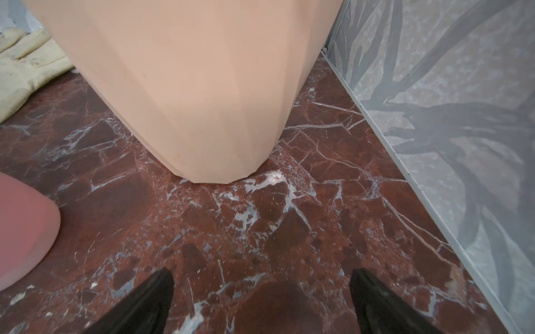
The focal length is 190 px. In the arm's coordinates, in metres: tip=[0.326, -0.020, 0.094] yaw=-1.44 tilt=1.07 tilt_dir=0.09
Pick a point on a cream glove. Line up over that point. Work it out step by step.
Cream glove: pixel (45, 60)
Spot straight below the gripper: (253, 288)
Offset right in the picture ≈ -0.320 m
Offset up in the picture ≈ 0.263 m
Picture right, in the arm's axes = (cos(yaw), sin(yaw)) = (cos(-1.44), sin(-1.44)) = (0.130, -0.991)
Picture up, in the arm's axes = (-sin(yaw), cos(yaw)) = (0.991, 0.130)
Move = offset right × picture right + offset up × picture up = -0.320 × (0.130, -0.991) + 0.263 × (0.991, 0.130) = (0.219, 0.351) m
New position = tip + move = (0.326, -0.020) + (0.219, 0.351) = (0.545, 0.331) m
Distance to move = √(0.219² + 0.351²) = 0.414 m
Lined up before the move (within 0.02 m)? 0.414 ≥ 0.02, so no
